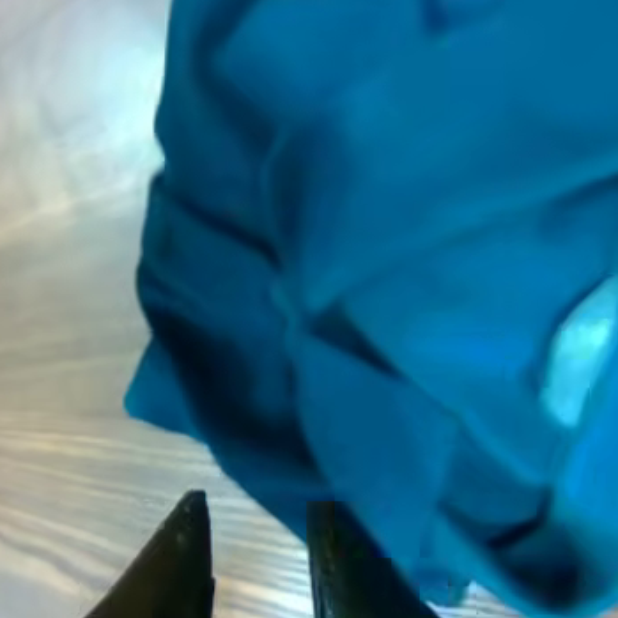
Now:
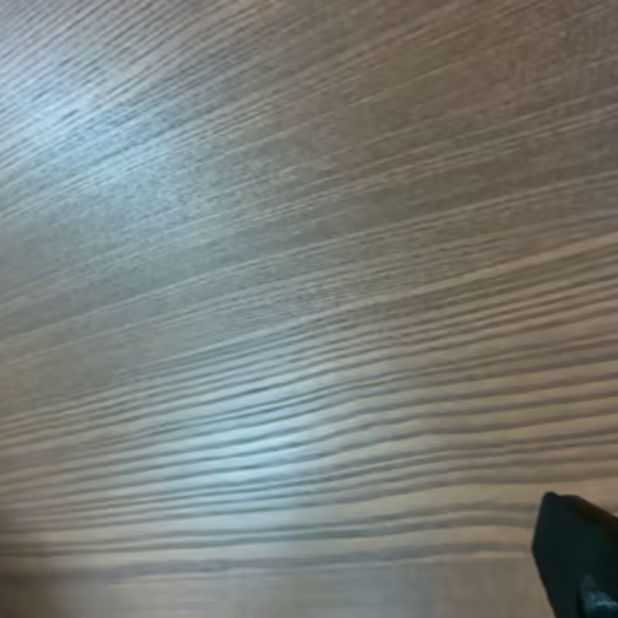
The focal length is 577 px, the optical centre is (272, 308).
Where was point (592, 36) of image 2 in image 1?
out of view
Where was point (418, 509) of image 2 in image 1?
out of view
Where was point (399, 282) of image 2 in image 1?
out of view
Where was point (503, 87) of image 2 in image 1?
out of view
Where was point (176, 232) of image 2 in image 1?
out of view
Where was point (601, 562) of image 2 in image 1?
on the gripper
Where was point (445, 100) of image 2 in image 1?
out of view
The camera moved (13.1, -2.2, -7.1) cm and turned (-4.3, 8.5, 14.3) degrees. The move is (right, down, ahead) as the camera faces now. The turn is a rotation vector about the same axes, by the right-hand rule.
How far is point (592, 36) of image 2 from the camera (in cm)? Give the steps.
Same point in image 1: out of view, so can't triangulate
Depth ≈ 18.2 cm
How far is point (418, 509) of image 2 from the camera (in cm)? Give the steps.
Same point in image 1: out of view, so can't triangulate
Depth ≈ 28.5 cm
